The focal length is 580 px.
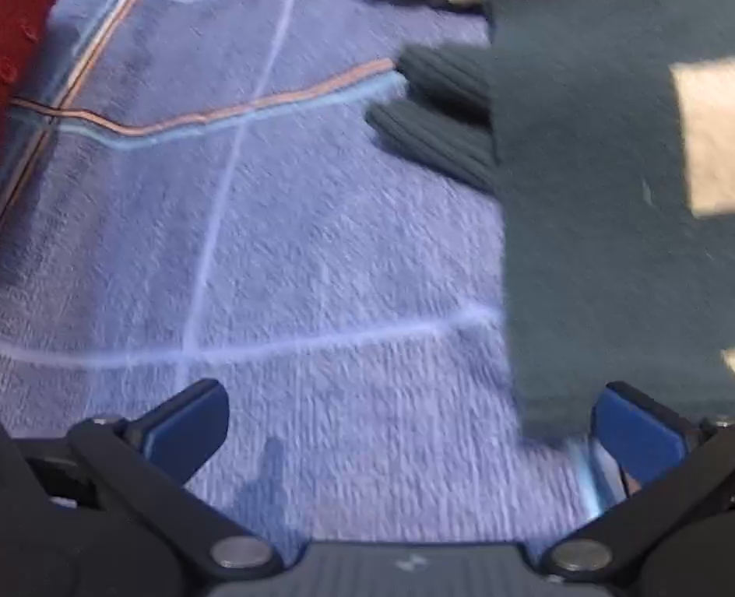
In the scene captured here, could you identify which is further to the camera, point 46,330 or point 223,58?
point 223,58

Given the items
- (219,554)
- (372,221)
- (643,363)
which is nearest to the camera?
(219,554)

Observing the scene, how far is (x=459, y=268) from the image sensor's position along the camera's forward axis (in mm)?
205

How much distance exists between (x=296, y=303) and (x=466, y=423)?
82mm

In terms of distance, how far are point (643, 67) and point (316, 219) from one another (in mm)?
143

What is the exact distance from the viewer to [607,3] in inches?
7.48

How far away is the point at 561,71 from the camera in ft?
0.630

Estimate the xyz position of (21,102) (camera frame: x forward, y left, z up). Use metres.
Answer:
(0.308, 0.226, 0.119)

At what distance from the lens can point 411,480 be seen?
167mm

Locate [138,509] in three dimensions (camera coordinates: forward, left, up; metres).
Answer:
(0.071, 0.031, -0.029)

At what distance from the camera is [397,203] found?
0.231 meters

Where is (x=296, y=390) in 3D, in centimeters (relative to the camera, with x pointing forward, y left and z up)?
(19.6, 2.5, -3.2)

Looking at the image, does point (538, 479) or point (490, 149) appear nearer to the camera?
point (538, 479)

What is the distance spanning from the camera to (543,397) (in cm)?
16.1

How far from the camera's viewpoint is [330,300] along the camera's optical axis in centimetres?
21.4

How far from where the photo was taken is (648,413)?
0.108 m

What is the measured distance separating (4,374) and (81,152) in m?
0.143

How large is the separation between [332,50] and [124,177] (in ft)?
0.456

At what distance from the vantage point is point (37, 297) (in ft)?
0.832

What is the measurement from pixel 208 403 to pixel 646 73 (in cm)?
17.7

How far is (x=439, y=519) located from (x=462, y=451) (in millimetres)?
22

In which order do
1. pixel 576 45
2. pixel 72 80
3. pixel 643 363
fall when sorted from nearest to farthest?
1. pixel 643 363
2. pixel 576 45
3. pixel 72 80

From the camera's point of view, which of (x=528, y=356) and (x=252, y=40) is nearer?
(x=528, y=356)
